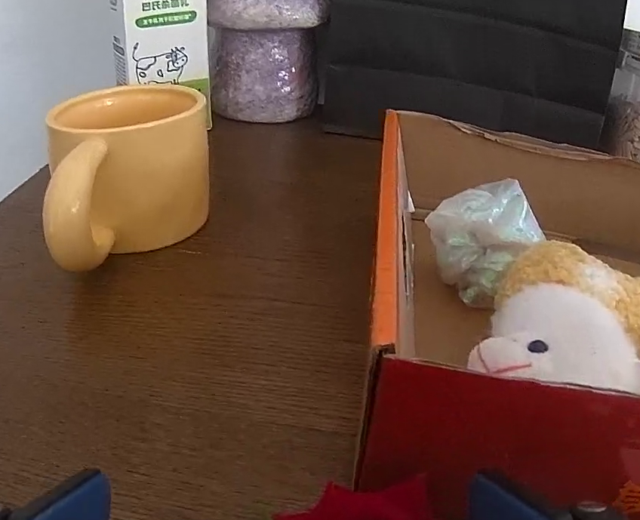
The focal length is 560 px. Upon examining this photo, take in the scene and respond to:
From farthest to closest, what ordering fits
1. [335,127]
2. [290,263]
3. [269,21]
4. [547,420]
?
[335,127]
[269,21]
[290,263]
[547,420]

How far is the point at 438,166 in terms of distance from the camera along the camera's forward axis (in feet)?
1.12

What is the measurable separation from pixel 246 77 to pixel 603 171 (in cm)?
31.9

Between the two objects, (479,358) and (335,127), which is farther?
(335,127)

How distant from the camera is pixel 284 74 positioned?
50.0 cm

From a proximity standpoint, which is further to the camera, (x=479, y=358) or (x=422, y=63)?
(x=422, y=63)

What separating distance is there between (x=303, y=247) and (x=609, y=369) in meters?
0.20

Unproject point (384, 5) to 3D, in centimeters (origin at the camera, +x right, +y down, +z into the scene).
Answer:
(5.6, -21.9, 44.8)

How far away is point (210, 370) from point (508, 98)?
1.204 ft

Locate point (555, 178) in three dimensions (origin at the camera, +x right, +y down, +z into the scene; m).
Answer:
(0.148, -0.054, 0.332)

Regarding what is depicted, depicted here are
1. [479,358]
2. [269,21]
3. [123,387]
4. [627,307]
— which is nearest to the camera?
[479,358]

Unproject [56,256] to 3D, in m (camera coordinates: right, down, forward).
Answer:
(-0.126, -0.004, 0.252)

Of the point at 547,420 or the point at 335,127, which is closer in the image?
the point at 547,420

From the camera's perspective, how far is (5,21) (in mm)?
590

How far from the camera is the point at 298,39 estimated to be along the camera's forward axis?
1.599 ft

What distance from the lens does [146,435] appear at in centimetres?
20.0

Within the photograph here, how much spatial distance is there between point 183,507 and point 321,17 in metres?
0.42

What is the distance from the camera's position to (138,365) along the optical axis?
0.762 ft

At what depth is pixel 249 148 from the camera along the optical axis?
1.510 ft

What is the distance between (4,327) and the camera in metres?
0.25

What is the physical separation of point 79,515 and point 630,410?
141mm

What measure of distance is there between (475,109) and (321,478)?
38.1cm

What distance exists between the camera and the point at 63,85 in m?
0.63
